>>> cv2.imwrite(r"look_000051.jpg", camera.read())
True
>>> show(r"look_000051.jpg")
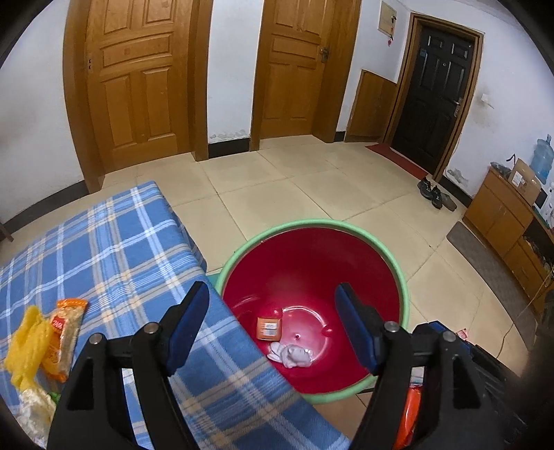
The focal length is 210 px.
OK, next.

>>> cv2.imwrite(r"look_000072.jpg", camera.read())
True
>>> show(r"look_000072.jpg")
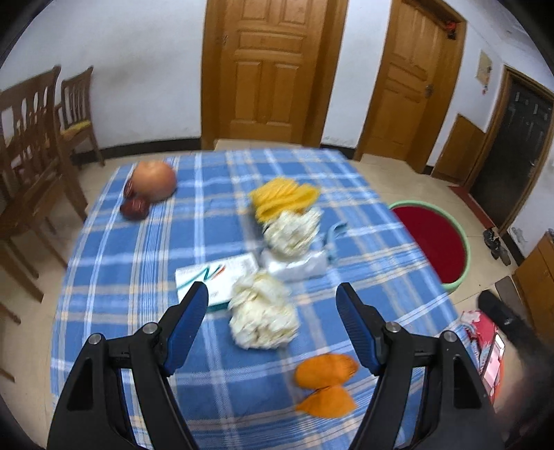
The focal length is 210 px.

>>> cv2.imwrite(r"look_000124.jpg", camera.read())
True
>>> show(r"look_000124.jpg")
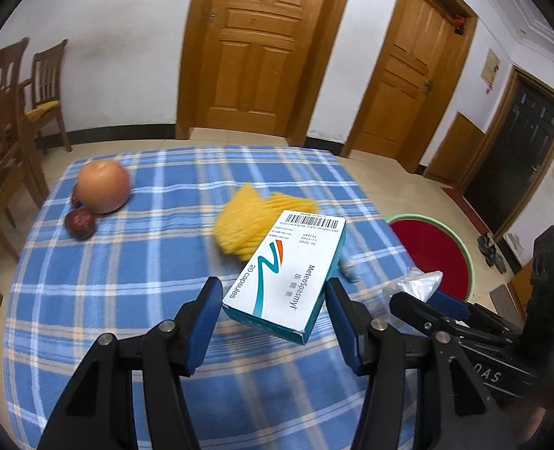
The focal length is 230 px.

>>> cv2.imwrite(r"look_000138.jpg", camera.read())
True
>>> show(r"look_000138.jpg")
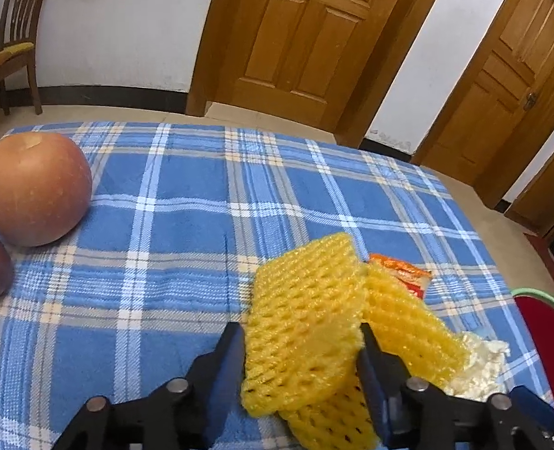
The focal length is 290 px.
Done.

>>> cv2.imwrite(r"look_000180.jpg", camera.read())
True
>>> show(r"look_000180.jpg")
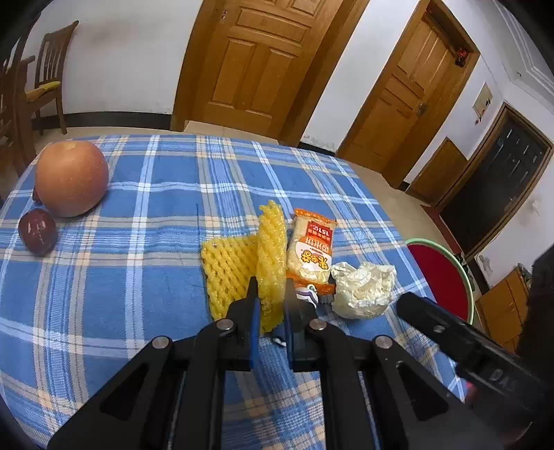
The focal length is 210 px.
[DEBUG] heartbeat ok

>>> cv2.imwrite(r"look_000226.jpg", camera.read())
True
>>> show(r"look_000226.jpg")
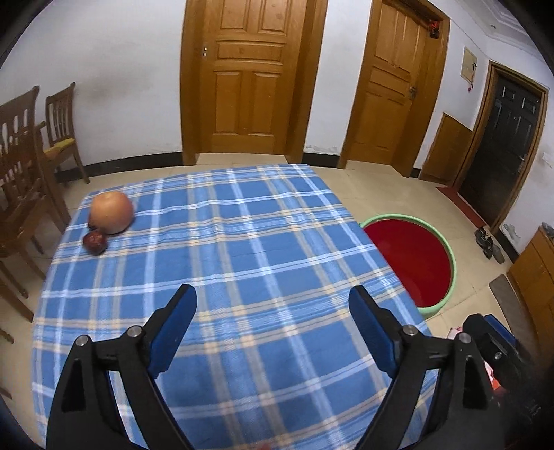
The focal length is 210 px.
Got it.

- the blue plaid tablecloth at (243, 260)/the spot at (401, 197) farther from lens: The spot at (401, 197)
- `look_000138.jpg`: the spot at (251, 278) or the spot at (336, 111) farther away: The spot at (336, 111)
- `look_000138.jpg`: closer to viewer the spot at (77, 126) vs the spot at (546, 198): The spot at (77, 126)
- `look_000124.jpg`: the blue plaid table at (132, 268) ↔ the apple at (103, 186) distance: 4.1 inches
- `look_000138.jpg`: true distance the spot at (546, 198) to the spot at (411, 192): 105.7 inches
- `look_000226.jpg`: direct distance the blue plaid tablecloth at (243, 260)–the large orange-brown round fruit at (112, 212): 8.4 inches
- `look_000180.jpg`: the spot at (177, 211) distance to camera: 7.0 inches
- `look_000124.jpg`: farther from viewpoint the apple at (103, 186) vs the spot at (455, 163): The spot at (455, 163)
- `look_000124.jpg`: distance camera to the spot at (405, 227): 17.2 inches
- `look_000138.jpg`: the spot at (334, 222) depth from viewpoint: 8.7 inches
